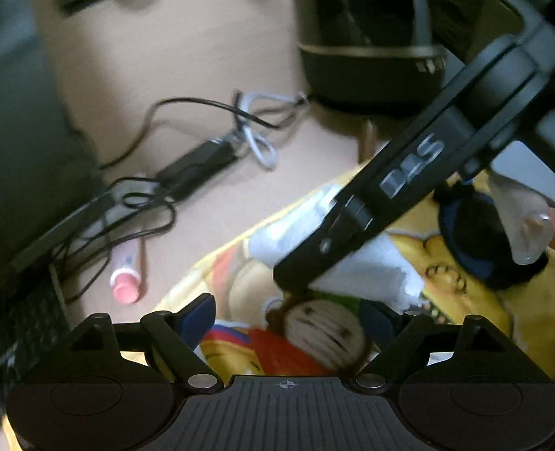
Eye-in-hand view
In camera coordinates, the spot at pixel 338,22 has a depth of 0.254 m.
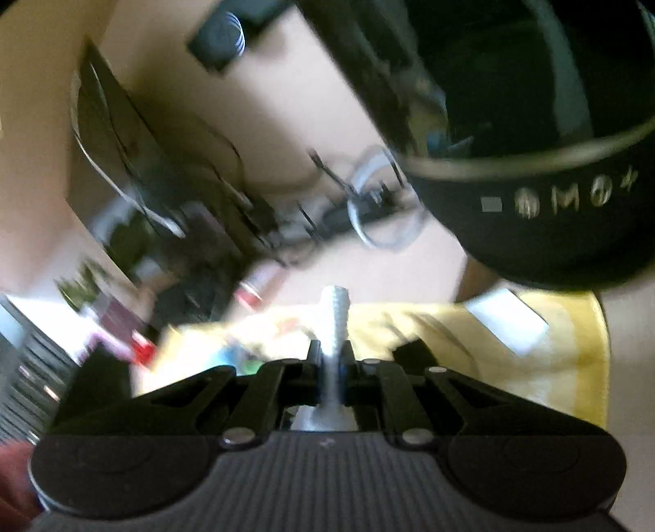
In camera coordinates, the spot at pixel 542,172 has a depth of 0.095 m.
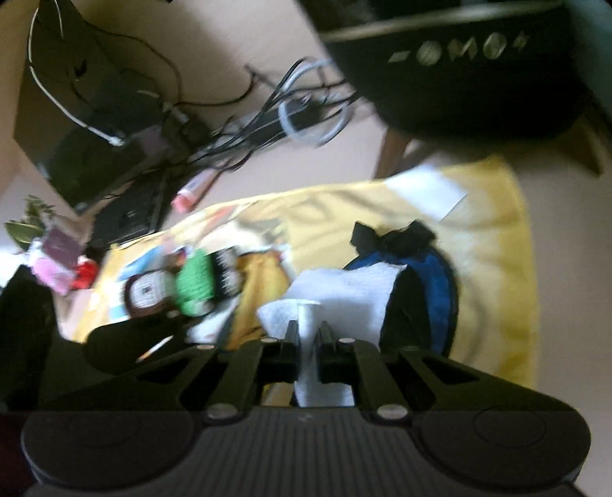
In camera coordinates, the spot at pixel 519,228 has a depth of 0.161 m.
